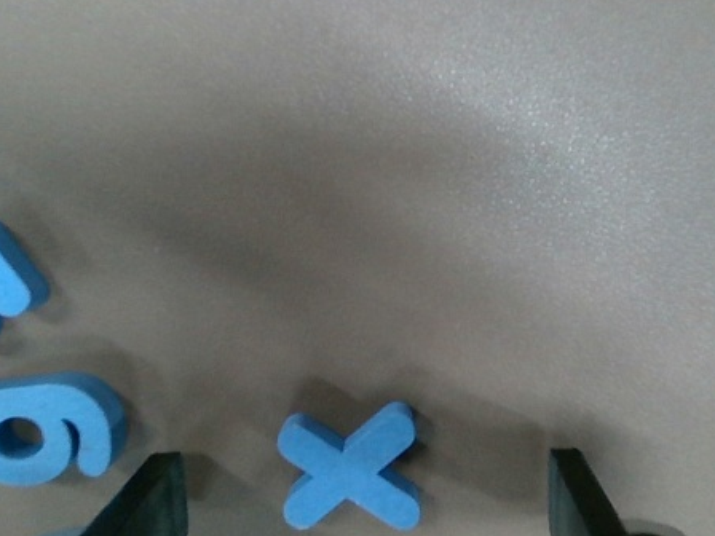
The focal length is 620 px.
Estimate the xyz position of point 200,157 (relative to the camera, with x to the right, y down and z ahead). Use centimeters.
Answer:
(-3.5, -2.5, 14.0)

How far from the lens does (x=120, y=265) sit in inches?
5.76

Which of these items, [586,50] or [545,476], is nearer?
[586,50]

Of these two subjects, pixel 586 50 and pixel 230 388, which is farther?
pixel 230 388

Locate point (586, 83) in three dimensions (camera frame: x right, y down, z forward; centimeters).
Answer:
(5.0, -4.0, 12.9)

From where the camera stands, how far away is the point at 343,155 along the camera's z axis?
13.7cm

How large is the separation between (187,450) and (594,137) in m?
0.120

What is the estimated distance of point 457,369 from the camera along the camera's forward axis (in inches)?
5.70

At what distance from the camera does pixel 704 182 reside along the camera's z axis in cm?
13.1

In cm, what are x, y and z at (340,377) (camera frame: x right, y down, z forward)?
(-0.4, 2.6, 14.8)

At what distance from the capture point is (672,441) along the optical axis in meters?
0.144

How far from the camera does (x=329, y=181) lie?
5.44 inches

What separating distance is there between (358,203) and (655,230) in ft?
0.221

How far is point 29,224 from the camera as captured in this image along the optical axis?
146mm

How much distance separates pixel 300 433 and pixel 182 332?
36 millimetres

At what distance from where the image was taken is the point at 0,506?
16.2cm

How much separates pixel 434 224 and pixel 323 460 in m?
0.059

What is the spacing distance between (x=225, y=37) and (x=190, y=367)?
7.6 cm

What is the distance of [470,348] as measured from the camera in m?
0.143

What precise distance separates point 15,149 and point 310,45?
0.070 meters
